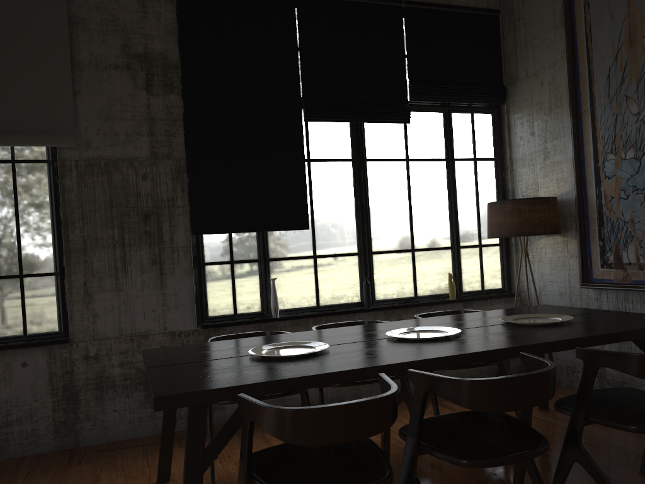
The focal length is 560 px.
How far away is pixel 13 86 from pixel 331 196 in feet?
10.4

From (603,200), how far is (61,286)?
5.21 m

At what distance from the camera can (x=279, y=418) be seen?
2342 millimetres

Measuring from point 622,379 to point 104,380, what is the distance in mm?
4940

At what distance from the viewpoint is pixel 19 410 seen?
4.95 metres

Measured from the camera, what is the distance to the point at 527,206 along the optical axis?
567 cm

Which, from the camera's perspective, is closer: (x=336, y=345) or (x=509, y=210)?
(x=336, y=345)

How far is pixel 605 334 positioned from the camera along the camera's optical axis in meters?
3.55

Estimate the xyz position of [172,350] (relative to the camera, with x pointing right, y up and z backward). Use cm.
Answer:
(-108, -65, -403)

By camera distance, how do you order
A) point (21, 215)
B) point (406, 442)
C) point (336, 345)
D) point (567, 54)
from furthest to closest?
1. point (567, 54)
2. point (21, 215)
3. point (336, 345)
4. point (406, 442)

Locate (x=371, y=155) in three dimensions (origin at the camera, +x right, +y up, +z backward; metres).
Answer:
(0.55, 1.16, -6.24)

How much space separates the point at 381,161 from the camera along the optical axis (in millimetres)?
6271

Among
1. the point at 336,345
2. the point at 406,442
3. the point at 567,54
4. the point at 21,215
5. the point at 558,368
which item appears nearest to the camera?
the point at 406,442

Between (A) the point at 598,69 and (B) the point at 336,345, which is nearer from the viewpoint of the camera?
(B) the point at 336,345

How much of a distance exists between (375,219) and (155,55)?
2799mm

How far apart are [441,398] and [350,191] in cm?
244

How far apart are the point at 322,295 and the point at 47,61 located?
3.44 m

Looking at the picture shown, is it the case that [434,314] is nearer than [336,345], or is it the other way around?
[336,345]

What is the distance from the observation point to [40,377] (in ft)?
16.4

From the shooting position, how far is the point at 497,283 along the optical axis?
6.78 meters

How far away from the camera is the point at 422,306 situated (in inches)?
249

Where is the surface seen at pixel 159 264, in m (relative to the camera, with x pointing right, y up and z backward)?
(-1.57, -0.04, -5.36)

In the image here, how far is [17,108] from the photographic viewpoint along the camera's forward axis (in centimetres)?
493
